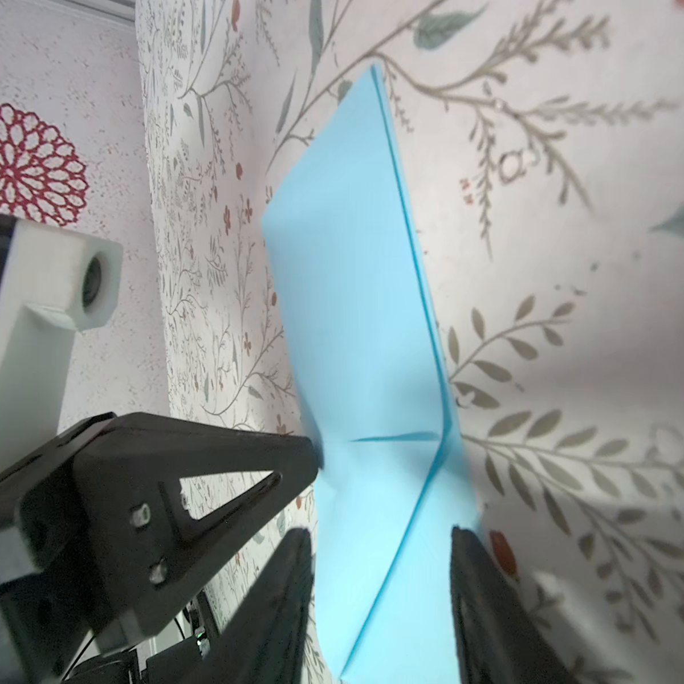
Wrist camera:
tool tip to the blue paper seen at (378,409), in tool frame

Right by 0.000m, up by 0.009m and forward by 0.041m

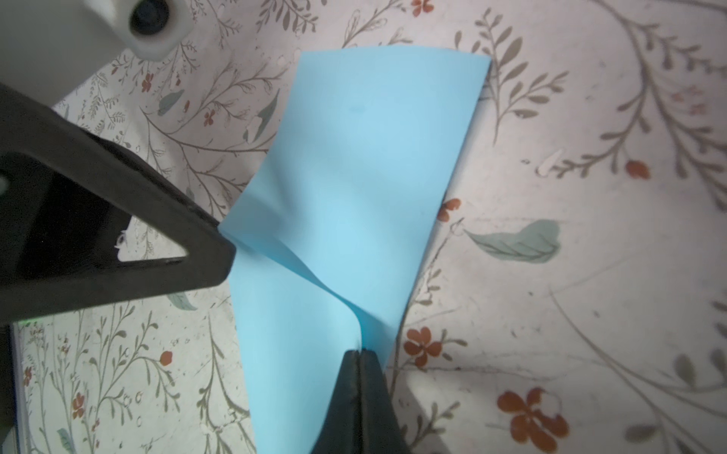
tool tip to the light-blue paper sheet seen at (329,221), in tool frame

Left by 0.013m, up by 0.035m and forward by 0.043m

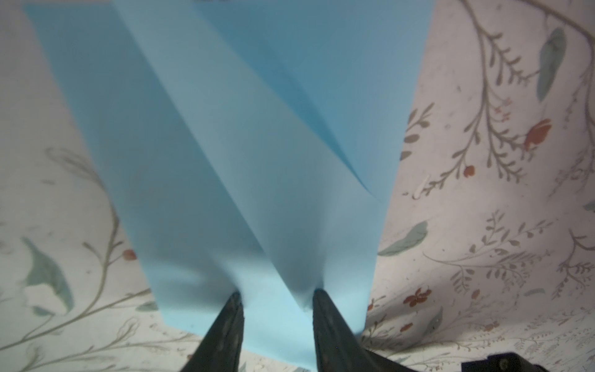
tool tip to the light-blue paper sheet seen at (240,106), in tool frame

Left by 0.010m, up by 0.080m and forward by 0.002m

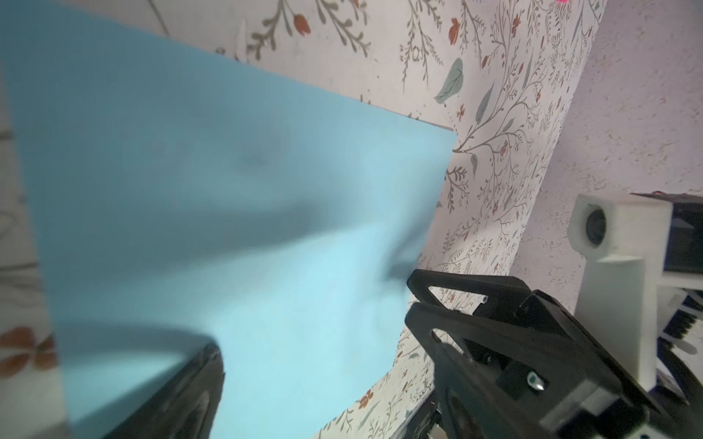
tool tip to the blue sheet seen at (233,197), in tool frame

Left by 0.032m, up by 0.056m and forward by 0.016m

